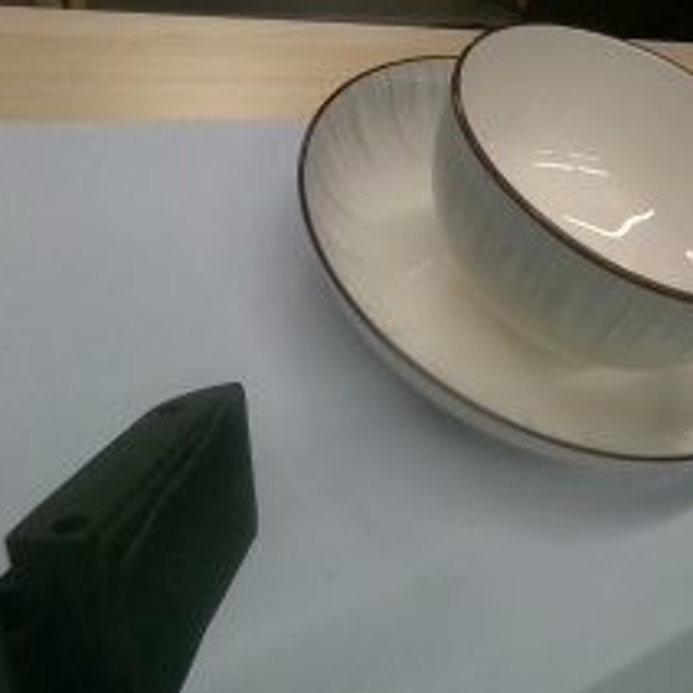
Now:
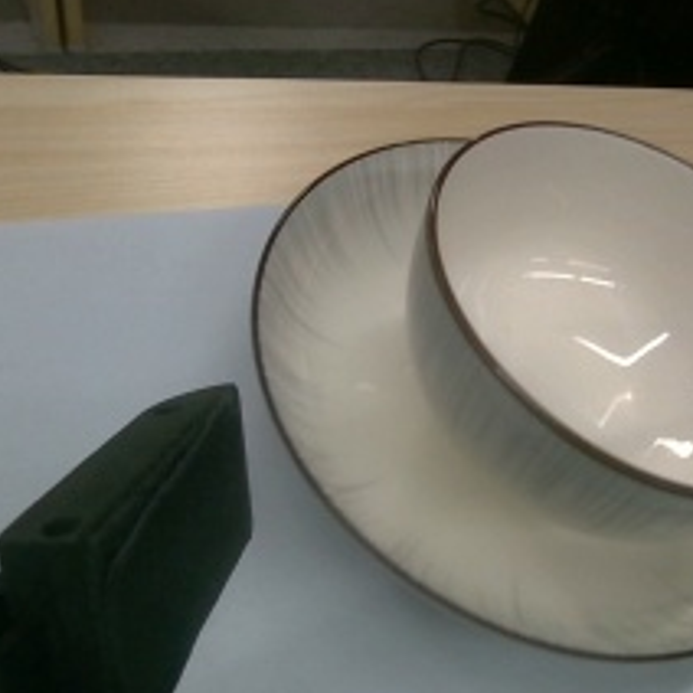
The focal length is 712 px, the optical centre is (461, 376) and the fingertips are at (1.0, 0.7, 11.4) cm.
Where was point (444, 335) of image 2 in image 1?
[468, 181]
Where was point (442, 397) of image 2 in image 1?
[465, 246]
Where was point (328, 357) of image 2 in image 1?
[363, 235]
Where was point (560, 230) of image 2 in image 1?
[560, 126]
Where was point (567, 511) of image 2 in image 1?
[574, 327]
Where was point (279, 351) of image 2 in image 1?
[324, 223]
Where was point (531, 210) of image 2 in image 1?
[536, 102]
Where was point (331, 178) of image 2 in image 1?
[358, 83]
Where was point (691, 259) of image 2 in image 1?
[675, 147]
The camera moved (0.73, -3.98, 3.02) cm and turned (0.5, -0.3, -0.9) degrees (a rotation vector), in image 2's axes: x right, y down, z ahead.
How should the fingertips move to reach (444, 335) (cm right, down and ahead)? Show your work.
In image 1: (468, 181)
Lens distortion: small
Without the rotation = (468, 181) rotated by (-0.5, 0.3, 0.9) degrees = (475, 188)
Disparity in y = 188 - 335 = -147 px
Pixels from centre = 188 - 376 = -188 px
Depth = (focal length * move down - pixels from centre * move ahead) / disparity = (712 * (-3.98) - (-188) * 3.02) / (-147) = (-2833.76 - (-567.76)) / (-147) = -2266 / (-147) = 15.4 cm
Right of the camera = (x - centre x) * depth / focal length = (444 - 461) * 15.4 / 712 = -0.4 cm
Down from the camera = (y - centre y) * depth / focal length = (335 - 376) * 15.4 / 712 = -0.9 cm
From the fingertips = (right, down, depth) - fingertips = (-0.4, -0.9, 15.4) - (1.0, 0.7, 11.4) = (-1.4, -1.6, 4.0) cm
Is that point where the fingertips would close? no
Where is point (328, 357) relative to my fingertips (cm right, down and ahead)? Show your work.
In image 1: (363, 235)
Lens distortion: small
Without the rotation = (363, 235) rotated by (-0.5, 0.3, 0.9) degrees = (369, 240)
Disparity in y = 240 - 357 = -117 px
Pixels from centre = 240 - 376 = -136 px
Depth = (focal length * move down - pixels from centre * move ahead) / disparity = (712 * (-3.98) - (-136) * 3.02) / (-117) = (-2833.76 - (-410.72)) / (-117) = -2423.04 / (-117) = 20.7 cm
Right of the camera = (x - centre x) * depth / focal length = (328 - 461) * 20.7 / 712 = -3.9 cm
Down from the camera = (y - centre y) * depth / focal length = (357 - 376) * 20.7 / 712 = -0.6 cm
From the fingertips = (right, down, depth) - fingertips = (-3.9, -0.6, 20.7) - (1.0, 0.7, 11.4) = (-4.9, -1.3, 9.3) cm
Is that point where the fingertips would close? no
